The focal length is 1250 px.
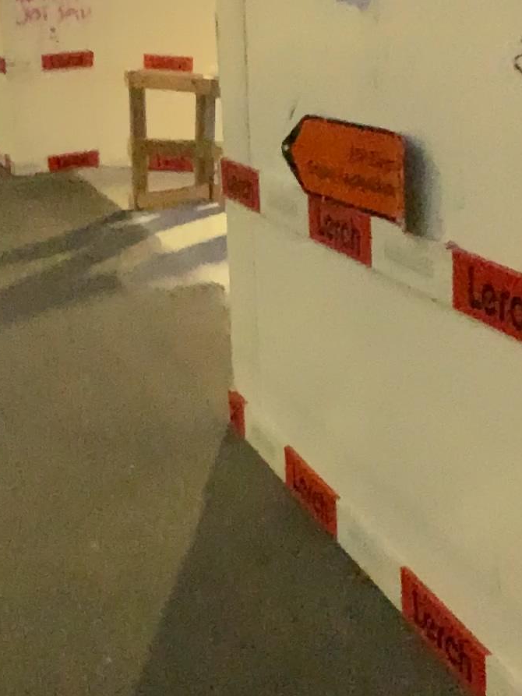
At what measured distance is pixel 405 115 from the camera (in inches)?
126

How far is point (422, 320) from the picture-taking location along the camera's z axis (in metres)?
3.26

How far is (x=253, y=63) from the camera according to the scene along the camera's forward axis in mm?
4251

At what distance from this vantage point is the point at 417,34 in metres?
3.04

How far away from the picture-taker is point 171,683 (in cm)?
334

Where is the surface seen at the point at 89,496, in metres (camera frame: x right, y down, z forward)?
(-0.62, 0.53, 4.53)

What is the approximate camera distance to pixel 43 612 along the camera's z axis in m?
3.75

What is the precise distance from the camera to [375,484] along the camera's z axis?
3.71m

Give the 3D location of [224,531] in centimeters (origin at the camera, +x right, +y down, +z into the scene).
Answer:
(-12, 61, 421)

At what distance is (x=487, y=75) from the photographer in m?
2.74

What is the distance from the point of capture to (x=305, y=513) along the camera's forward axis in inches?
169

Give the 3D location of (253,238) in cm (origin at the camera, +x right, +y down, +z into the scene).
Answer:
(-3, -40, 449)
